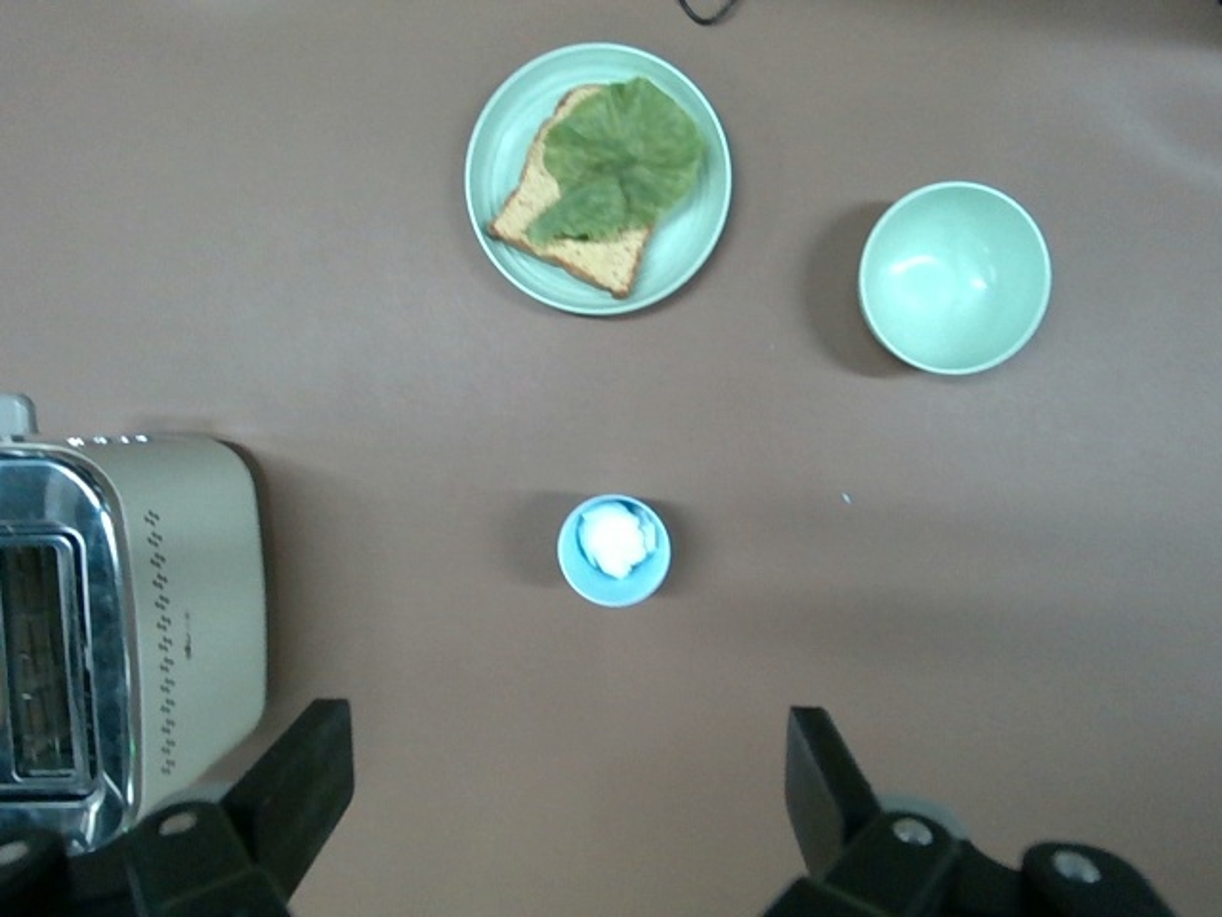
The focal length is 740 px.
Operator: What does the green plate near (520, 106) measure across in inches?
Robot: The green plate near (520, 106) is roughly 7.8in across.
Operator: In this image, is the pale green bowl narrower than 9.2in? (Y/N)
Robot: Y.
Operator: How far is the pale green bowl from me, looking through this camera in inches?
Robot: The picture puts the pale green bowl at a depth of 21.9in.
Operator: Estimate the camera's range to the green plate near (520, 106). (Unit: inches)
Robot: Seen from the camera, the green plate near (520, 106) lies at a depth of 22.0in.
